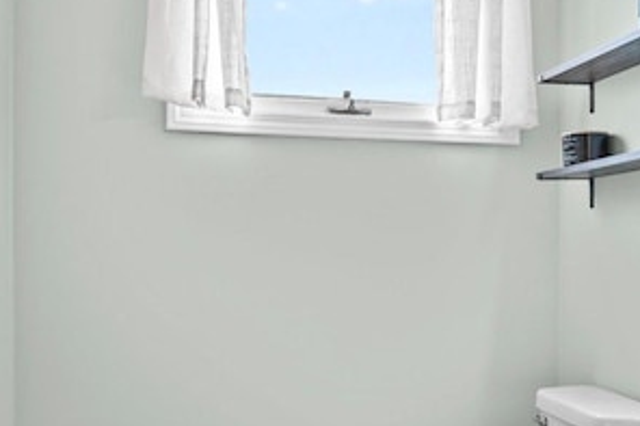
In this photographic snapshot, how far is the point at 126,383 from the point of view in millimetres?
2453

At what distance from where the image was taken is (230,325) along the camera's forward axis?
98.6 inches

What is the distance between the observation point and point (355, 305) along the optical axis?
256 cm

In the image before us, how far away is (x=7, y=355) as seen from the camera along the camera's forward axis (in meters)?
2.31

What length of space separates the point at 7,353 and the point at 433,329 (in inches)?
45.5

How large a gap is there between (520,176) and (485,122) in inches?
9.3

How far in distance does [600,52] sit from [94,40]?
4.40 feet

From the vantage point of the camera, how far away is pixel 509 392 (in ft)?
8.63

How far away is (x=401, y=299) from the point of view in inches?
102

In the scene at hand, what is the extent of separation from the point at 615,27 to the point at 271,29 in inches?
39.1

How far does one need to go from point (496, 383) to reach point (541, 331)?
0.71 ft

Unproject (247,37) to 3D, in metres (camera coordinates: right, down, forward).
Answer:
(-0.20, -0.50, 2.62)

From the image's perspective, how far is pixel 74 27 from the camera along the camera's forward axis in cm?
248

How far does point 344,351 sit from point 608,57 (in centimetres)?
111

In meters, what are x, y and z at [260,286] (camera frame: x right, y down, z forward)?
(-0.16, 0.21, 2.52)

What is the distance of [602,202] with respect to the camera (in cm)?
237

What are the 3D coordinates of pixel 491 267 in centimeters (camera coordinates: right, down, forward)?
(53, 17, 264)

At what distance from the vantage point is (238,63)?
2449 mm
